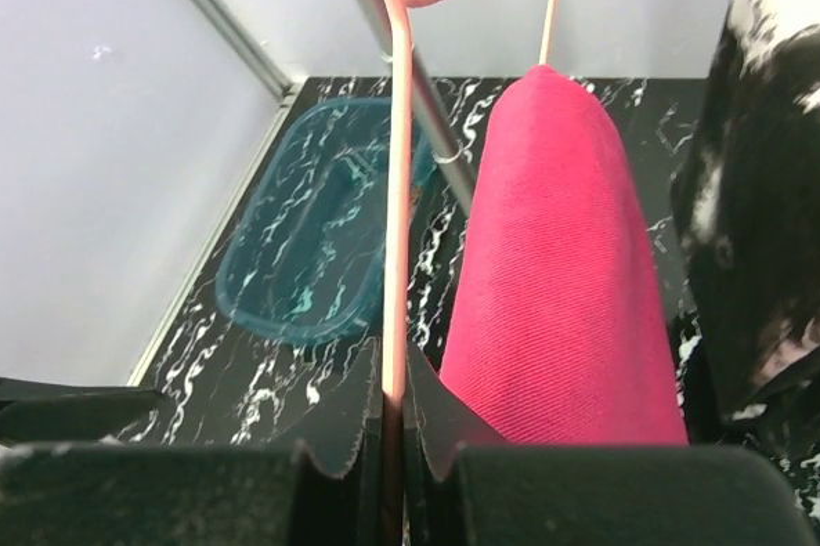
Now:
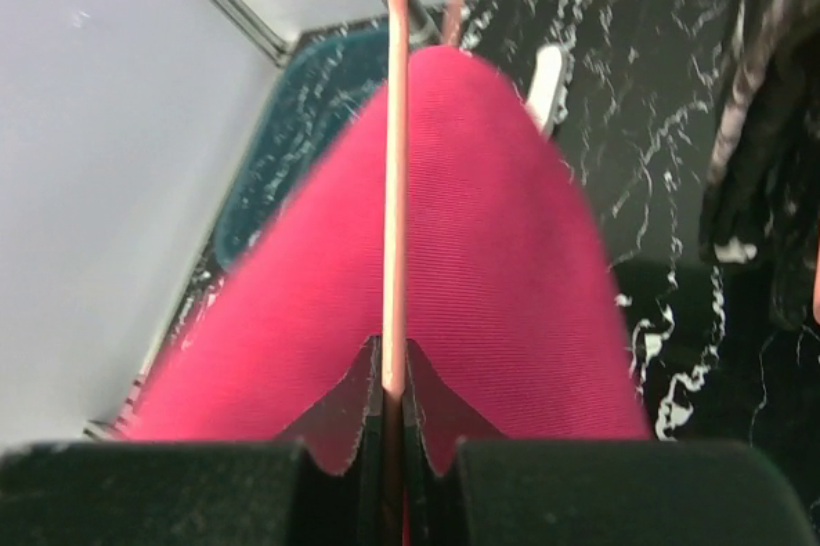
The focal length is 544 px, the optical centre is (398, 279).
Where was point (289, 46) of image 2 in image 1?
[295, 87]
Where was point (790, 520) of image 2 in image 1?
on the gripper
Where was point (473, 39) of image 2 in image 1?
[475, 117]
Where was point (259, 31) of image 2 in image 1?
[264, 67]
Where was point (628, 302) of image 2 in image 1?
hidden
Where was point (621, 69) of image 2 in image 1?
hidden
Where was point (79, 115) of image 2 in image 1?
[88, 143]
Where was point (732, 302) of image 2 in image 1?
[690, 403]
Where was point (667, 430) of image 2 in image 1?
hidden
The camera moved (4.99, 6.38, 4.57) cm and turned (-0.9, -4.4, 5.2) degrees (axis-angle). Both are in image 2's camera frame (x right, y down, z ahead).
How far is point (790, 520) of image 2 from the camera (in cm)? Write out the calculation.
Same point in image 1: it moves with the camera, so can't triangulate
Estimated depth: about 3.2 cm
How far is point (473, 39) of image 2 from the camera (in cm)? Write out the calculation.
Same point in image 1: (475, 117)
Lens distortion: small
Corrected for the turn = (475, 117) rotated by (0.9, 4.4, -5.2) degrees = (503, 97)
Parallax in y = 97 - 39 = 58 px
Pixels from centre = 97 - 279 = -182 px
Depth = (focal length * move down - pixels from centre * move ahead) / parallax = (544 * 6.38 - (-182) * 4.57) / 58 = (3470.72 - (-831.74)) / 58 = 4302.46 / 58 = 74.2 cm
